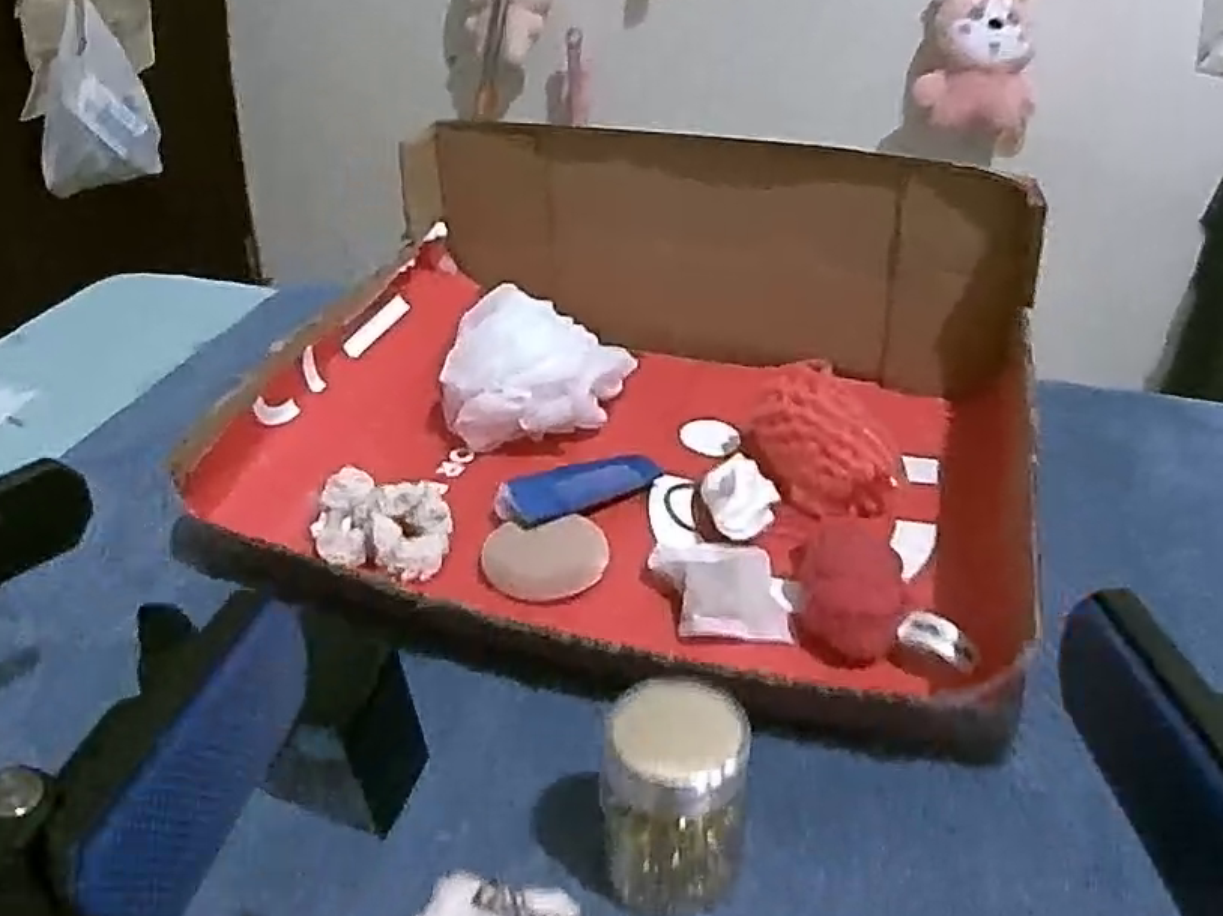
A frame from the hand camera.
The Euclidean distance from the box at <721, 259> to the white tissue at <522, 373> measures 0.14 m.
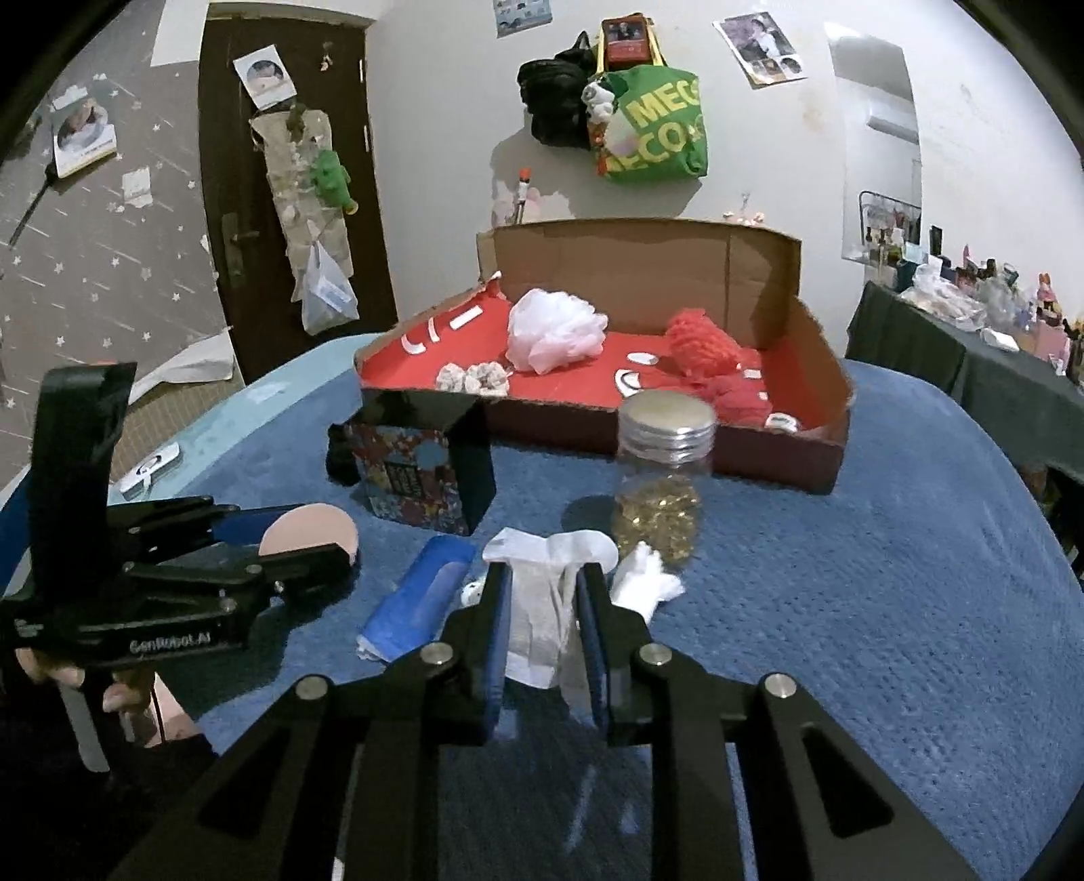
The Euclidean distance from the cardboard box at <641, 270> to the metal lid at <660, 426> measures 0.34 m.
